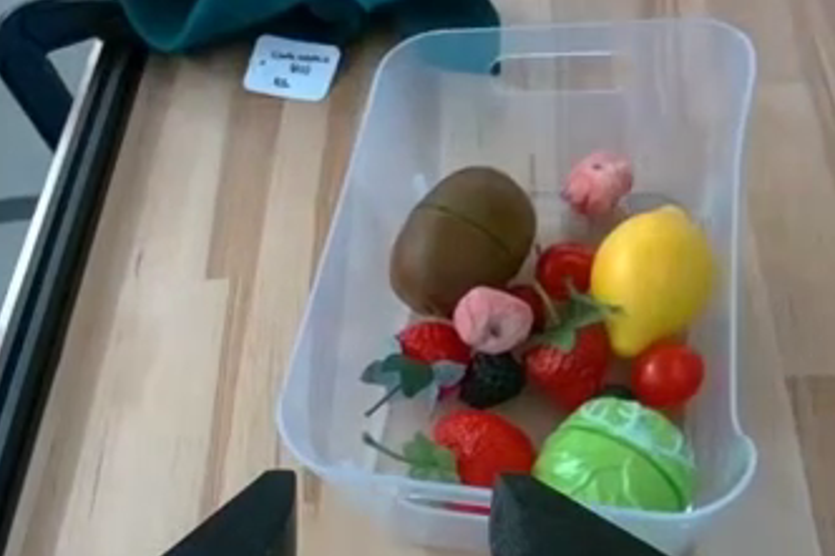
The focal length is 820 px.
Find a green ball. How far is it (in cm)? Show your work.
Location: (619, 459)
Edge pixels: (557, 426), (692, 494)
Size in pixels = √((692 - 557)² + (494 - 426)²) = 151 px
True size ≈ 4.4 cm
Depth = focal length × true size / size in pixels = 820 × 4.4 / 151 = 23.9 cm
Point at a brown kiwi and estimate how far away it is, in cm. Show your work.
Location: (461, 235)
Edge pixels: (405, 301), (519, 187)
Size in pixels = √((519 - 405)² + (301 - 187)²) = 161 px
True size ≈ 6.3 cm
Depth = focal length × true size / size in pixels = 820 × 6.3 / 161 = 32.1 cm
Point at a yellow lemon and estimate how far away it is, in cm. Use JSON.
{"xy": [650, 278], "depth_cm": 28.8}
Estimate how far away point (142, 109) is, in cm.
47.8
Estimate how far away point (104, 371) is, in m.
0.386
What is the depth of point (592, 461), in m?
0.247
